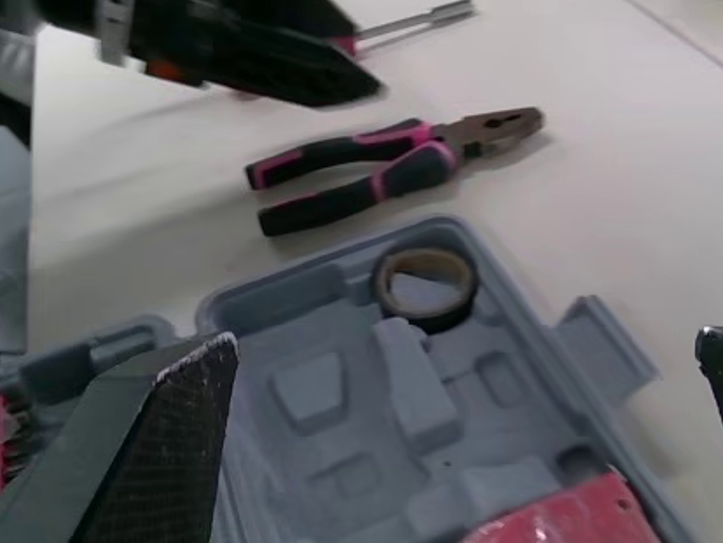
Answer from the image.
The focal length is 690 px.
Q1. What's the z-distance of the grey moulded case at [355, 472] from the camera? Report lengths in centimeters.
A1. 23.3 centimeters

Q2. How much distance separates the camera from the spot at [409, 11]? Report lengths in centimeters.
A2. 47.2 centimeters

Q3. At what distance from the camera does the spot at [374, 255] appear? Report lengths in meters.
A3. 0.292 meters

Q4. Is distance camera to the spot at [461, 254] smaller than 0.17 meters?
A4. No

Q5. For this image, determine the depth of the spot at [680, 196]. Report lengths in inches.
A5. 11.9 inches

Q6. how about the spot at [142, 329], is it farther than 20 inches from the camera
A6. No

